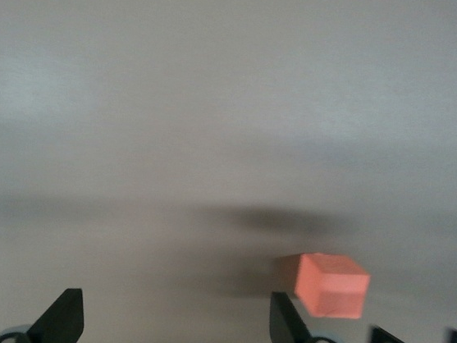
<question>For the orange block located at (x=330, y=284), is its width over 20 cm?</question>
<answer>No</answer>
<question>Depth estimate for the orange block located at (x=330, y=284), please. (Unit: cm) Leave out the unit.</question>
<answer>37.9</answer>
